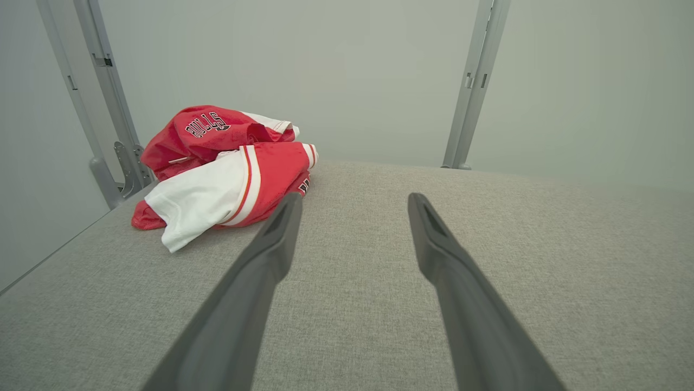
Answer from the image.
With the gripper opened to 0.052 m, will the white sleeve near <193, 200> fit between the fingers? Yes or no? No.
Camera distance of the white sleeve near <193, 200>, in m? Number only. 0.276
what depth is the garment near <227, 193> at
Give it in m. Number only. 0.277
